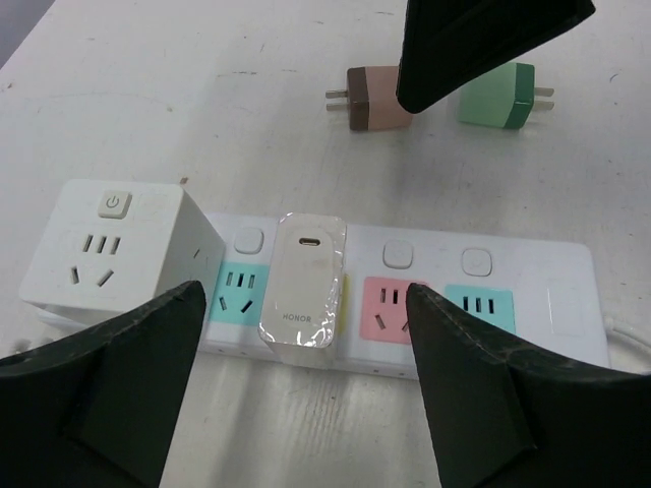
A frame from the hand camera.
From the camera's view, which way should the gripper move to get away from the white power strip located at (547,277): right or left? left
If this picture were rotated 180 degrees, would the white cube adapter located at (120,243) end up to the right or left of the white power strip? right
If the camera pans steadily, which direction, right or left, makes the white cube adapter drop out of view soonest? right
